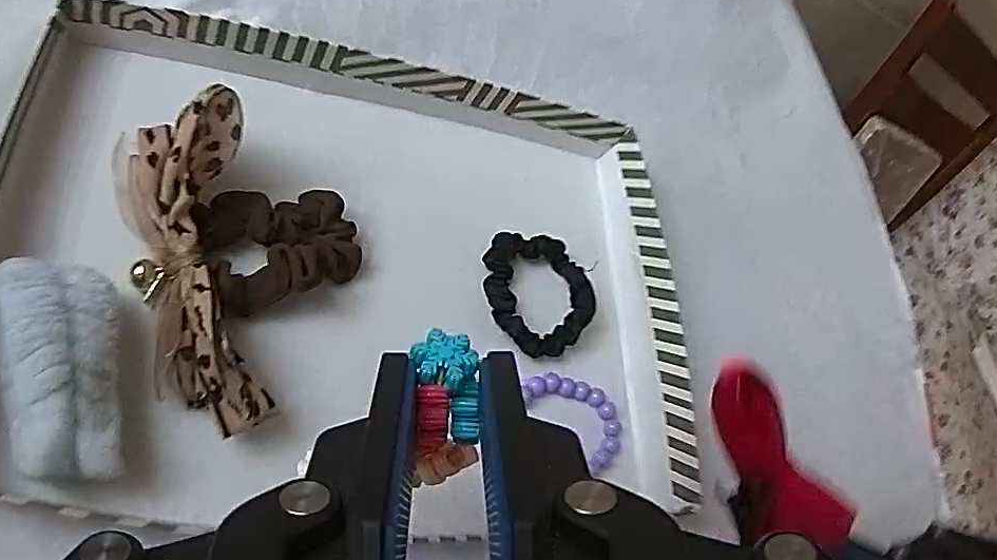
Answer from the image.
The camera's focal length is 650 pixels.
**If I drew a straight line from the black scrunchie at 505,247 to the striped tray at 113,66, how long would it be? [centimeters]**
22.0

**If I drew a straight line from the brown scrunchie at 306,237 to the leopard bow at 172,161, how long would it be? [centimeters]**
6.7

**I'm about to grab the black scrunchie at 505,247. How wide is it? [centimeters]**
6.6

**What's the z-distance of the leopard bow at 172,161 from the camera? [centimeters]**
24.8

